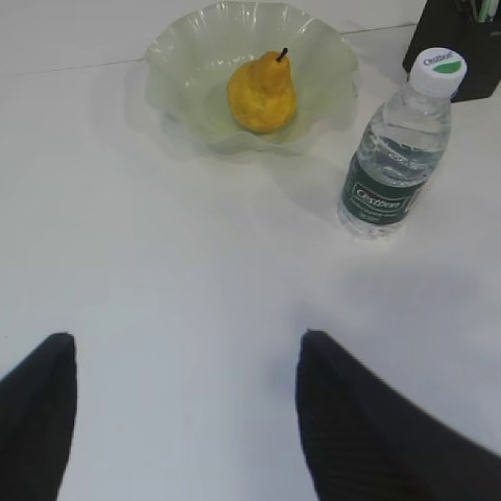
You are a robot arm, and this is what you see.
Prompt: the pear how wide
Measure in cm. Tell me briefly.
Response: Measured across, the pear comes to 6.5 centimetres.

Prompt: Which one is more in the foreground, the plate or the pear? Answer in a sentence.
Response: Between the plate and the pear, the one closer to the camera is the pear.

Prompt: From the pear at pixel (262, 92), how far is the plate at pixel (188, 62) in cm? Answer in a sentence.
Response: The plate lies at a distance from the pear of about 11.8 centimetres.

